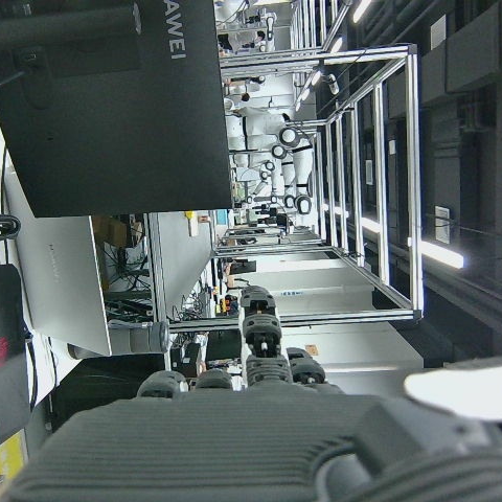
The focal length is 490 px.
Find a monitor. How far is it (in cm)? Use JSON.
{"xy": [119, 104], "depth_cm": 64.1}
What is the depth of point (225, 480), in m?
0.079
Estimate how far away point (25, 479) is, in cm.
8.4
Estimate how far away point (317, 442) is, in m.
0.084
